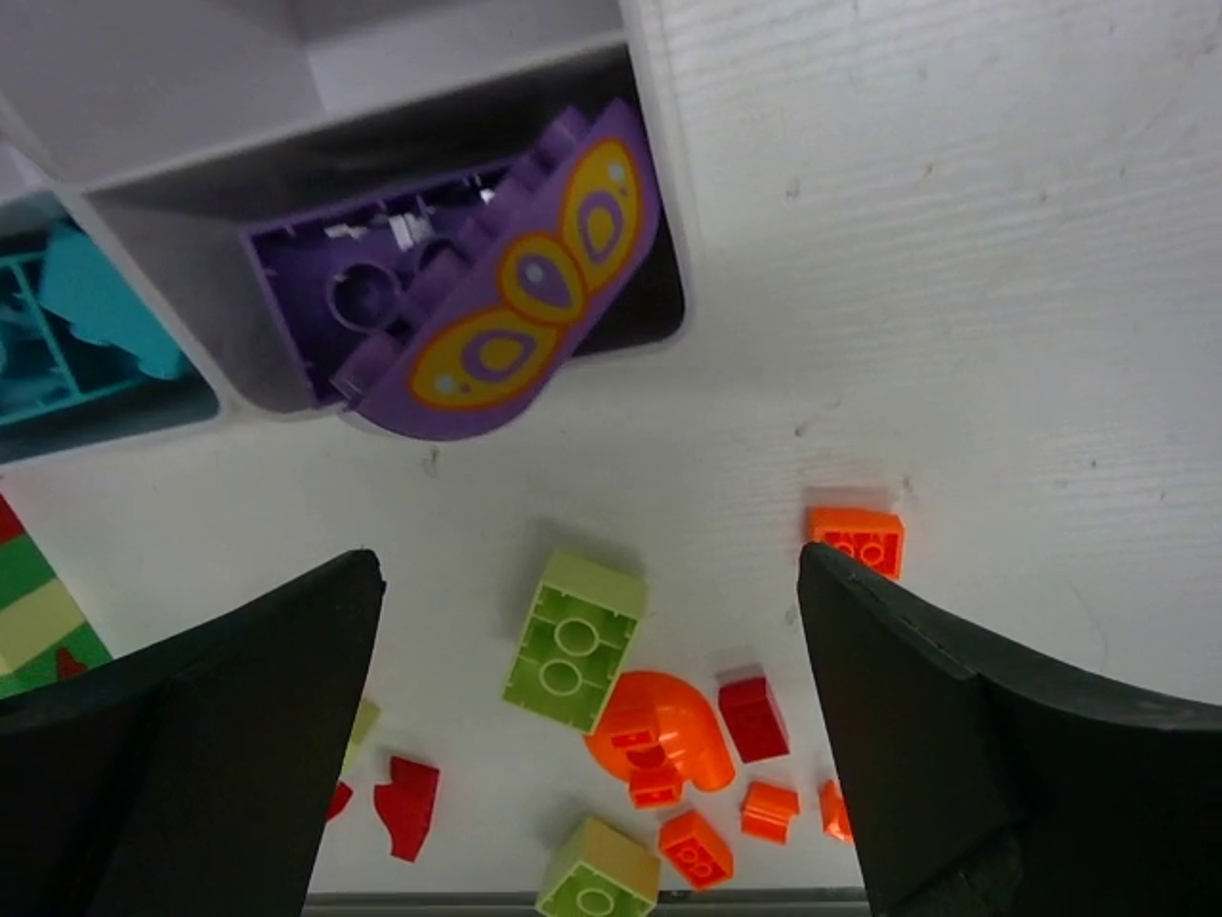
please estimate depth for the orange arch
Measure in millimeters. Number only. -> 242
What's the lime brick's width (millimeters)? Number only. -> 30
Give me a length estimate for the lime brick. Measure in millimeters. Number only. -> 51
